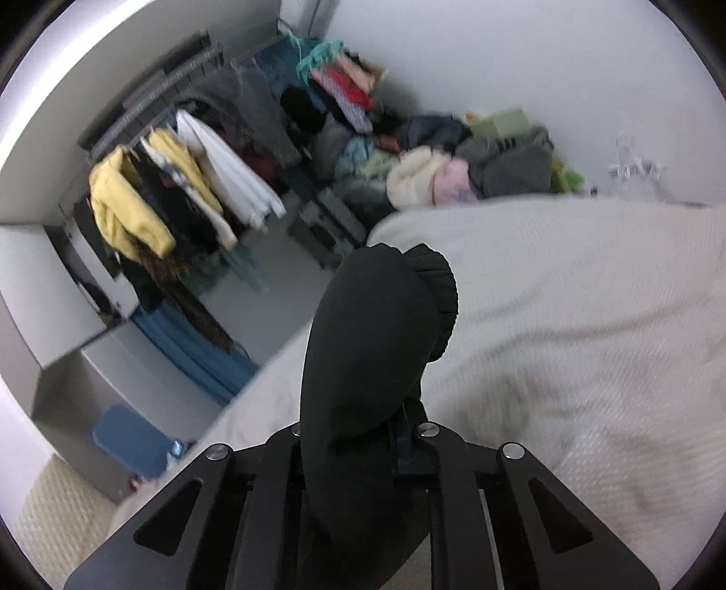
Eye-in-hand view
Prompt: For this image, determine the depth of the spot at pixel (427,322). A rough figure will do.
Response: The distance from the camera to the spot at pixel (427,322) is 3 inches.

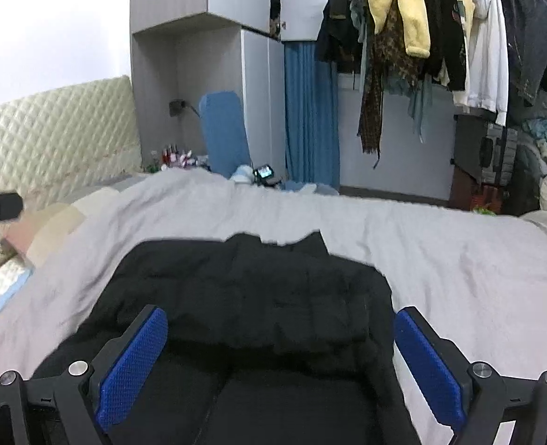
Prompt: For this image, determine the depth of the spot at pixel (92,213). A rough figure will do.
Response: The distance from the camera to the spot at pixel (92,213) is 30 inches.

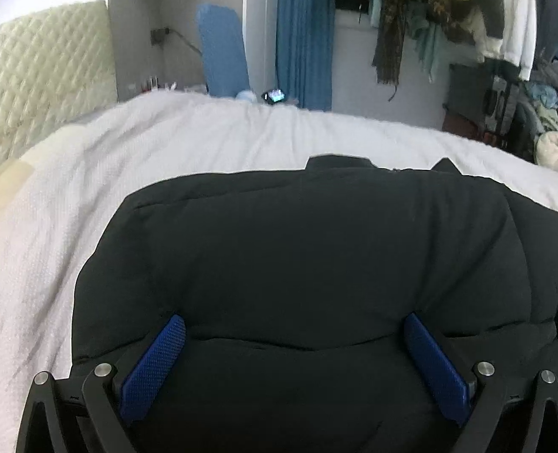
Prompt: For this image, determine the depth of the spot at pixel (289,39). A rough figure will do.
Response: The distance from the camera to the spot at pixel (289,39) is 59 inches.

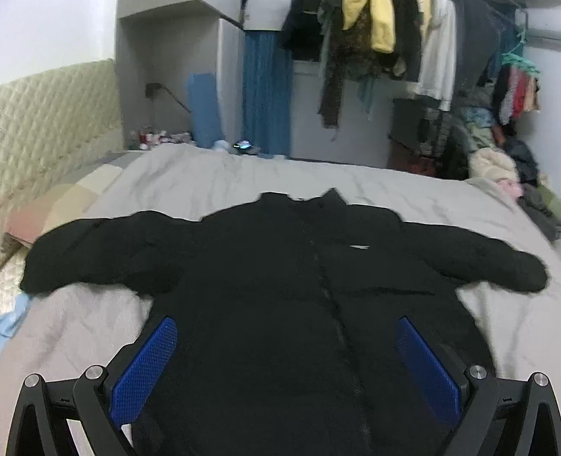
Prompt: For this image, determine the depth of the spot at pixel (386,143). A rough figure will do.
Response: The distance from the camera to the spot at pixel (386,143) is 92 inches.

